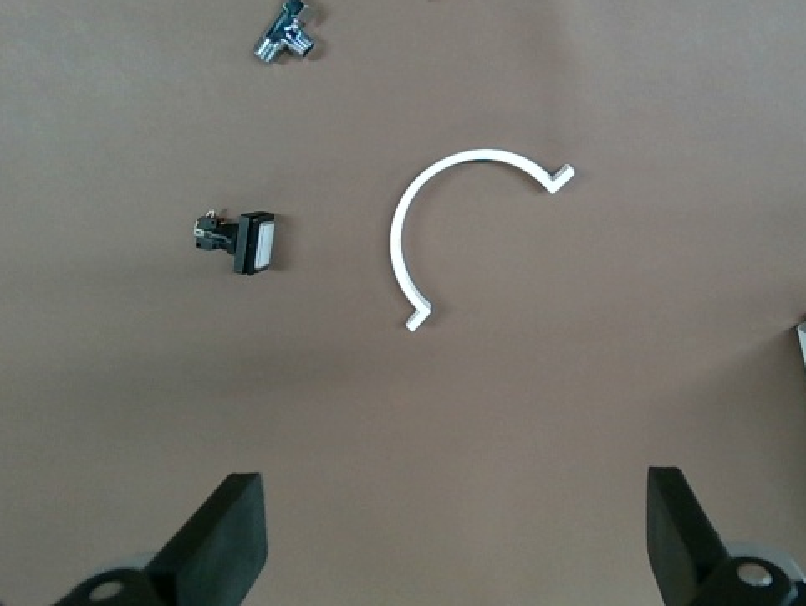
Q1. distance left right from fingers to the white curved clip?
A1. It's 55 millimeters to the right.

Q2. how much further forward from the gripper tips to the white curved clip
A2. I'd say 400 millimeters.

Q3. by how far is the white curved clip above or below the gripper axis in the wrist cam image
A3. 76 millimeters up in the tool frame.

